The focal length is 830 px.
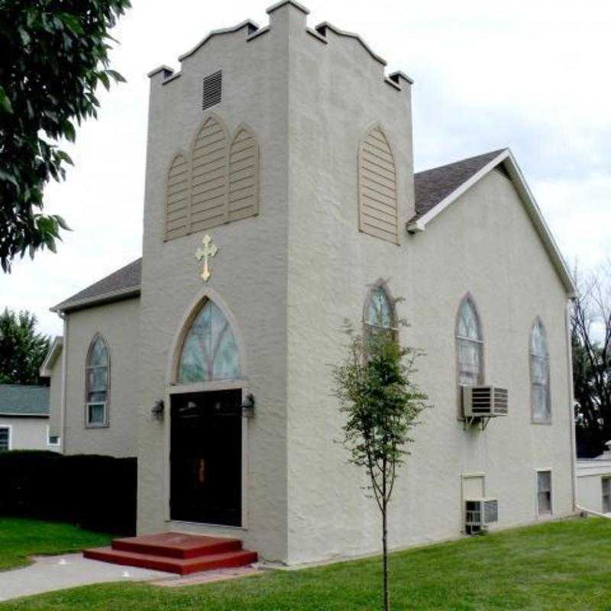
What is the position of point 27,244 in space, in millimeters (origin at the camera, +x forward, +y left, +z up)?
(7570, 2528, 553)

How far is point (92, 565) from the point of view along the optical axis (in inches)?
497

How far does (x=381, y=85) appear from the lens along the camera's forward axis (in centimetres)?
1552

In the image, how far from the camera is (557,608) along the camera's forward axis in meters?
9.52

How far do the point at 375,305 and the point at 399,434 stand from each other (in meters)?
5.62

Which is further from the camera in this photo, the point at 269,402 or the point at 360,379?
the point at 269,402

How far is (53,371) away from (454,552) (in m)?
13.3

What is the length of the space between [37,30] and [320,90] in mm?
7438

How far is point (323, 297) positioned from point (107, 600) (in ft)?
19.2

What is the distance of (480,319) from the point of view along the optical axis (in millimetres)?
17828

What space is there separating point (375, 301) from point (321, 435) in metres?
2.91

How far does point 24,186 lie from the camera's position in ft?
24.1

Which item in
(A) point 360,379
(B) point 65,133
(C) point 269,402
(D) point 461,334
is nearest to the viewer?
(B) point 65,133

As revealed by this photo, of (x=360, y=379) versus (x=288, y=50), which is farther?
(x=288, y=50)

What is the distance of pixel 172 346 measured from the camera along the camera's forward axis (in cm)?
1482

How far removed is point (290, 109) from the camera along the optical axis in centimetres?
1346

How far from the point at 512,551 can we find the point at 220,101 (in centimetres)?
912

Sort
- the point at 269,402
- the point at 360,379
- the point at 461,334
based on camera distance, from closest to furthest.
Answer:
the point at 360,379
the point at 269,402
the point at 461,334

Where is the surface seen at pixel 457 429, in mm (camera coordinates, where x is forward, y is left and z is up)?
(16531, -3014, -2468)

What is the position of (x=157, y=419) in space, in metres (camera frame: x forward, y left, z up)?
(14.85, 2.64, -2.04)

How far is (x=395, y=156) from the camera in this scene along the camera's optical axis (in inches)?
616

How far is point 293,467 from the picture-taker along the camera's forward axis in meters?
12.6

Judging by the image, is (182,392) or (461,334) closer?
(182,392)
